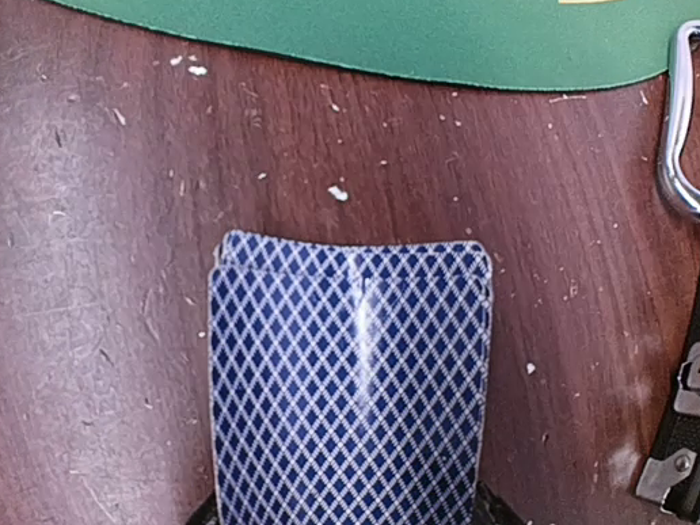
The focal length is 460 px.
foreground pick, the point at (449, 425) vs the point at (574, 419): point at (449, 425)
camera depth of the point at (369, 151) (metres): 0.119
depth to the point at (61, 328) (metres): 0.096
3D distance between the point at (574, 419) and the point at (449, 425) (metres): 0.067
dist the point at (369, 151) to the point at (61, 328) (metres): 0.091
